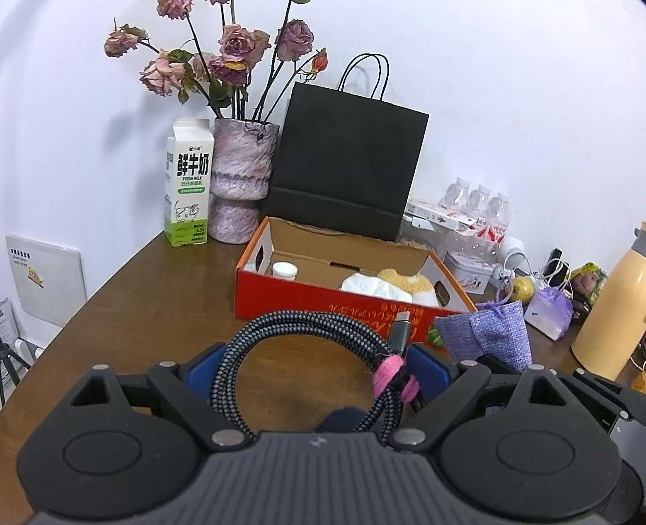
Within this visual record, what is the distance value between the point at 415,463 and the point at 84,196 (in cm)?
89.6

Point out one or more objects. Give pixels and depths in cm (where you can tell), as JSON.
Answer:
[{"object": "black paper bag", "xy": [346, 161], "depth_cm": 52.7}, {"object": "open red cardboard box", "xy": [321, 298], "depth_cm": 36.2}, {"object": "pink strap", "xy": [389, 374], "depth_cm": 12.6}, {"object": "small white-capped jar", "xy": [285, 269]}, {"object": "coiled grey braided cable", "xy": [288, 339]}, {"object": "green-and-white milk carton", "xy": [187, 182], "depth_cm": 48.4}]

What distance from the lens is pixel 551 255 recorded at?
72.7cm

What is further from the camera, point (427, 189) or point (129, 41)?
point (427, 189)

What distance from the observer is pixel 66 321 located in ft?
2.54

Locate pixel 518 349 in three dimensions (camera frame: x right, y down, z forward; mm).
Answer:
(118, 52, 154)

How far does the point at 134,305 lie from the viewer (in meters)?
0.35

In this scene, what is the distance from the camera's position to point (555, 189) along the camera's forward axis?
0.65m

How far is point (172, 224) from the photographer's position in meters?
0.50

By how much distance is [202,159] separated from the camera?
1.586 feet

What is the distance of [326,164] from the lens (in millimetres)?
530

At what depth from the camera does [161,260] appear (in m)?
0.47

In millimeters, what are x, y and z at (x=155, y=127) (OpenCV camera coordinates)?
(-377, -309, 577)

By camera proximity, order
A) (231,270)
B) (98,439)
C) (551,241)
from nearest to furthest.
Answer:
(98,439)
(231,270)
(551,241)

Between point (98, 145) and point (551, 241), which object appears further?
point (551, 241)

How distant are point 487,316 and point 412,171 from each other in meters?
0.41

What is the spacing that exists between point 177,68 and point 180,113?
0.23 m

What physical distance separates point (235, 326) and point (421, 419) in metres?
0.33
